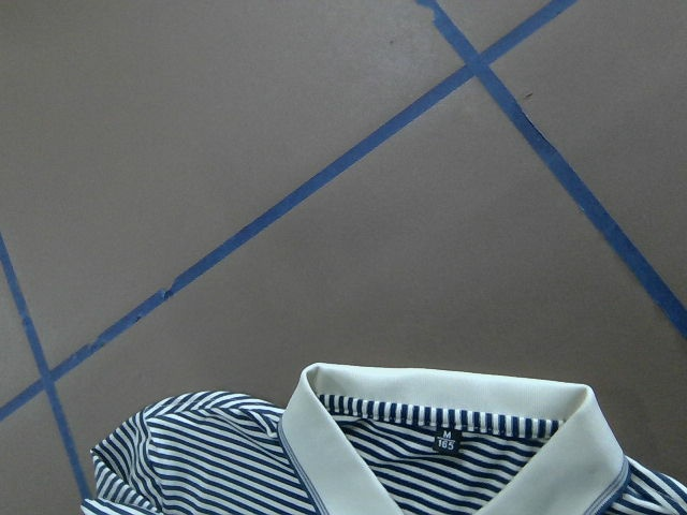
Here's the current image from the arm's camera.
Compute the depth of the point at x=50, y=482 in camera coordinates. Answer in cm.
37 cm

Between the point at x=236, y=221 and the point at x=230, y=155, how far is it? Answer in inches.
2 in

